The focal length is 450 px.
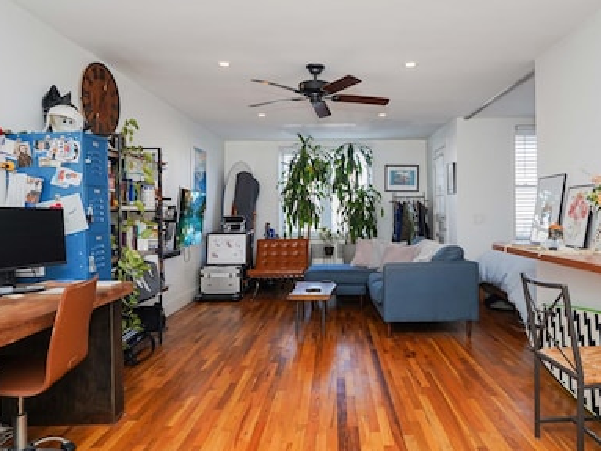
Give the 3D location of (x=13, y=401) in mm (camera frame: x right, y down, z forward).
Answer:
(-1511, 934, 2557)

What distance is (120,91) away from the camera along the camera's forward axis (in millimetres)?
4247

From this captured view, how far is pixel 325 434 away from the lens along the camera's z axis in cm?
247

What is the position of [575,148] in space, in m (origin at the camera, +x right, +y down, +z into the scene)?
(1.96, -0.55, 2.99)

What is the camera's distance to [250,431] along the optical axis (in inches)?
101

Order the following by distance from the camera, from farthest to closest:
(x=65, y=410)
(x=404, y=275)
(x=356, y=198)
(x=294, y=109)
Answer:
(x=356, y=198) > (x=294, y=109) > (x=404, y=275) > (x=65, y=410)

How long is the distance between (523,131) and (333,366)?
424cm

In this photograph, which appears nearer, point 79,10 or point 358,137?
point 79,10

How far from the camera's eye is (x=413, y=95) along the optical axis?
480 cm

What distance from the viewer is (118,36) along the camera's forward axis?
3364 mm

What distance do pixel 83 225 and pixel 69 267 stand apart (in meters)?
0.29

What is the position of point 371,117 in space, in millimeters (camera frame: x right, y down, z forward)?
(971, -1455, 5888)

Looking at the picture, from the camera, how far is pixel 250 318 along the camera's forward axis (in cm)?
531

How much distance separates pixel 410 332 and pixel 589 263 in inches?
102

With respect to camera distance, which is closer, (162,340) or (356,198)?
(162,340)

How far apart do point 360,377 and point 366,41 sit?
8.25 ft

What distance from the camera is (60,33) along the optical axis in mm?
3350

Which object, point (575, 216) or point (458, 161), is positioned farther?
point (458, 161)

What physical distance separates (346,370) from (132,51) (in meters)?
3.01

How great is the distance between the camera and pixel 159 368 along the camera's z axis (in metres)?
3.69

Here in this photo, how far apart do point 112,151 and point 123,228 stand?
2.00 feet

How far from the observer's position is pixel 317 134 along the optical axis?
7.21 m

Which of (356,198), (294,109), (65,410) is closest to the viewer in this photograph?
(65,410)
